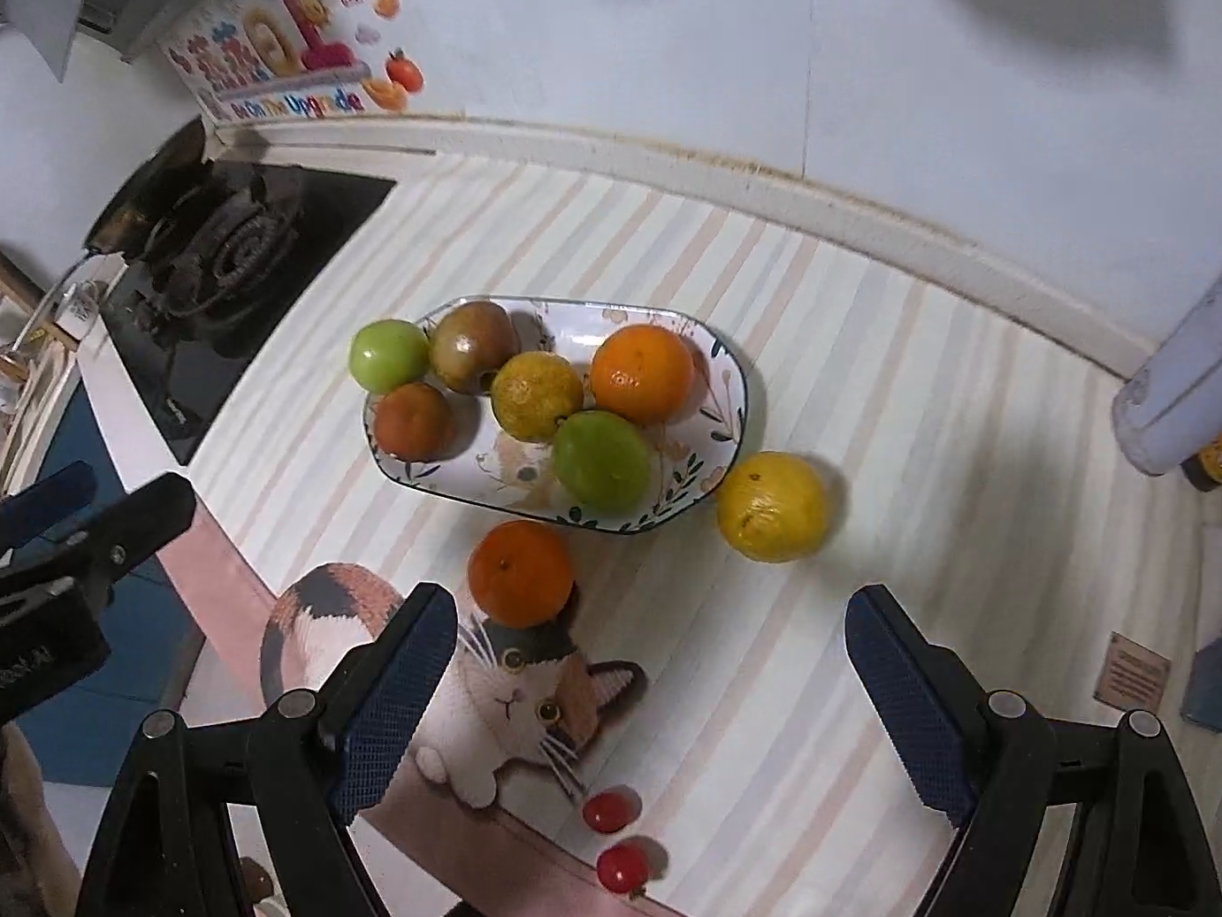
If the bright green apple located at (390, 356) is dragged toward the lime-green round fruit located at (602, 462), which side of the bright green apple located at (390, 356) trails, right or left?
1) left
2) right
1) left
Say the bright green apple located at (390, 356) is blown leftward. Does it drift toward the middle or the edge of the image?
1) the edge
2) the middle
1) the edge
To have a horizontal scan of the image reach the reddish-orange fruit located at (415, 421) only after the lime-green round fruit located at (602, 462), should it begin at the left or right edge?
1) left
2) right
2) right
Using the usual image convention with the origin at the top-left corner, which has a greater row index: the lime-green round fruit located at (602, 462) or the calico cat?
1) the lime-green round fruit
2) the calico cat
2) the calico cat
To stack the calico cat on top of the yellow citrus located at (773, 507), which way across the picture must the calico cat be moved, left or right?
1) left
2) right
2) right
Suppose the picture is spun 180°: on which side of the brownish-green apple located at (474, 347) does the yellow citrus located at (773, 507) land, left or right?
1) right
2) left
2) left
